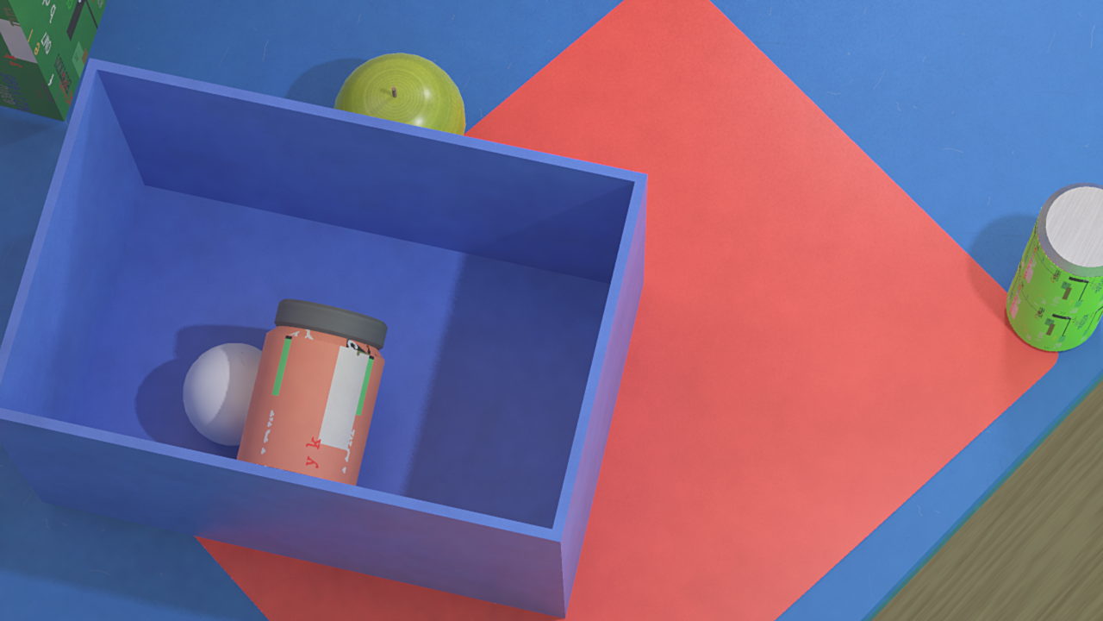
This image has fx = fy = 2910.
Could you estimate how far the jar near (x=314, y=392) is from the camera? Tell me briefly. Answer: Roughly 154 cm.
The ball near (x=221, y=391) — depth? Tell me briefly. Answer: About 158 cm from the camera.
Work out how far the jar near (x=314, y=392) is from the can near (x=1061, y=272). Tell me briefly. Answer: Somewhere around 40 cm.
Estimate depth: the can near (x=1061, y=272). Tell me briefly. Answer: It's about 152 cm away.
Let me know the depth of the spot at pixel (x=287, y=484). Tell me briefly. Answer: I'd estimate 145 cm.
